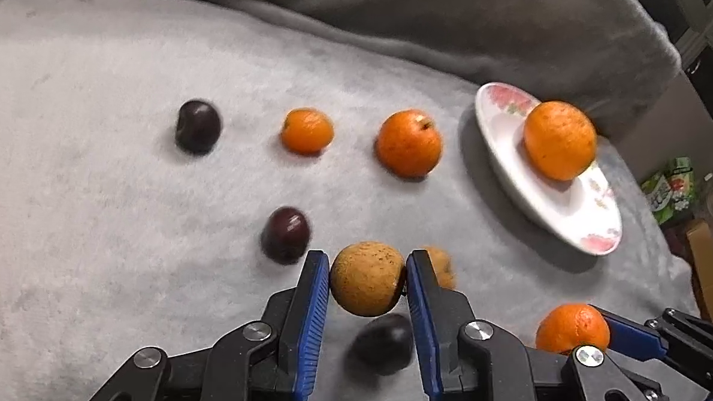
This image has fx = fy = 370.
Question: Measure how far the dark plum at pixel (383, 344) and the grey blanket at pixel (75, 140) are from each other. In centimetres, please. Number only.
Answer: 16.9

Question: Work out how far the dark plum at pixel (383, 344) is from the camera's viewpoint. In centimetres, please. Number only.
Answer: 13.4

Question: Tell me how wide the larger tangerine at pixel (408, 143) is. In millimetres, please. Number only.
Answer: 41

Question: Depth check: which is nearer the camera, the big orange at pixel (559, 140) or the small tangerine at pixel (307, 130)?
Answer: small tangerine

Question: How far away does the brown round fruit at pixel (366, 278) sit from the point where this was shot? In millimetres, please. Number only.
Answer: 117

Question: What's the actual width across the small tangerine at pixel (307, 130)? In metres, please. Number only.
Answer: 0.029

